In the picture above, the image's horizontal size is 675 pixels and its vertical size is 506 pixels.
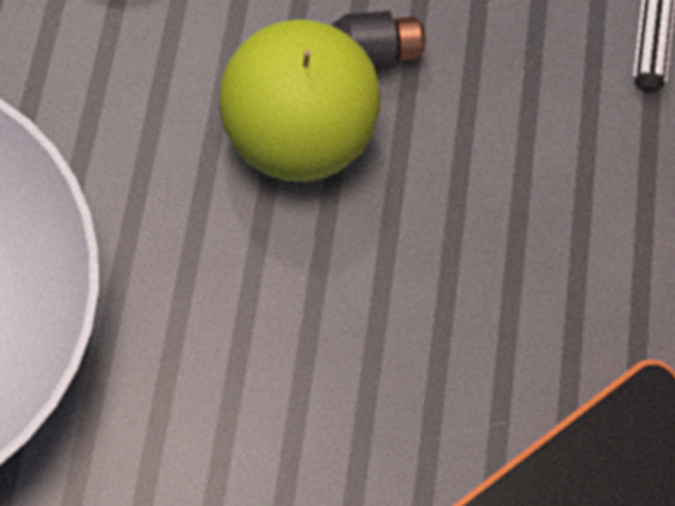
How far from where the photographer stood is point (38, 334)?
0.512 metres

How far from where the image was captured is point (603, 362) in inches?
21.75

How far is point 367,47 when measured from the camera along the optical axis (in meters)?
0.566

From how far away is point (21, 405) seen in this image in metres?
0.492

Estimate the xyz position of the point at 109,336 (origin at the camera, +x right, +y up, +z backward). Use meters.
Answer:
(-0.091, -0.033, -0.534)

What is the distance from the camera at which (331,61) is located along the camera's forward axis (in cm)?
52.1

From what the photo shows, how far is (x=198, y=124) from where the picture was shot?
0.571 m

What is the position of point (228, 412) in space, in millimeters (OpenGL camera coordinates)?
(-43, -62, -529)

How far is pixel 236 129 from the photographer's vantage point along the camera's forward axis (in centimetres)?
52.8

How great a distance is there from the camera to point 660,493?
528 millimetres

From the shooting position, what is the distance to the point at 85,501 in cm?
51.1
